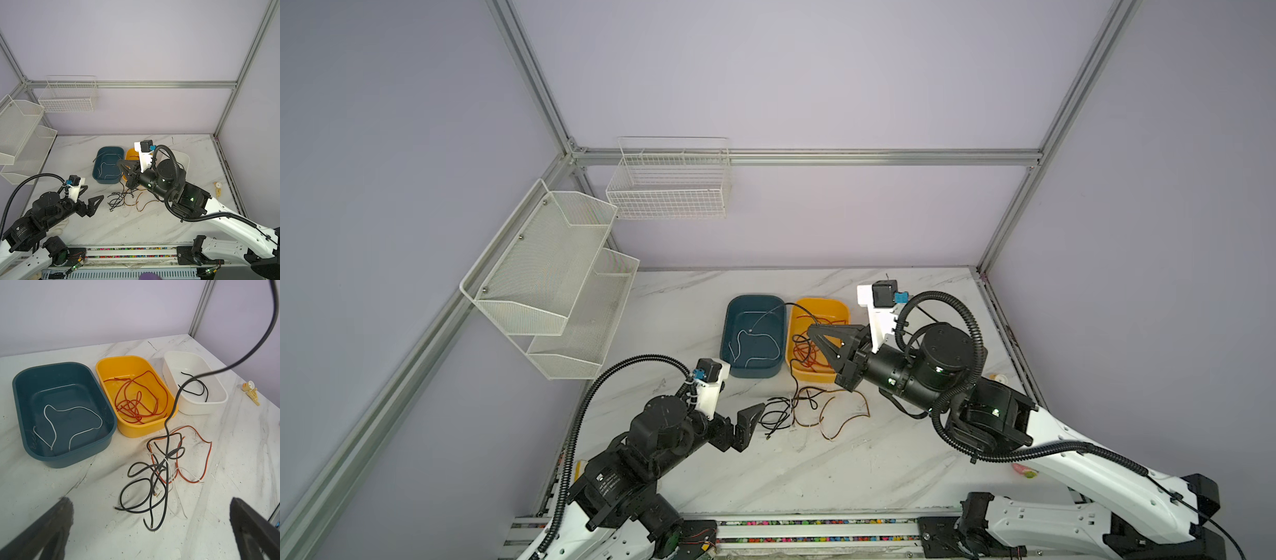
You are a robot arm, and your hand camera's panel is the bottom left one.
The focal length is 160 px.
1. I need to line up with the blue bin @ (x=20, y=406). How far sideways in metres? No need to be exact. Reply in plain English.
0.26 meters left, roughly.
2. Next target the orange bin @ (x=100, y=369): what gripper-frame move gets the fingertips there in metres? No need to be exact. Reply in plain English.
To get to the orange bin @ (x=100, y=369): 0.14 meters left, 0.00 meters up and 0.40 meters forward.
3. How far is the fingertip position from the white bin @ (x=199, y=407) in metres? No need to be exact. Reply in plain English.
My estimate: 0.38 meters.
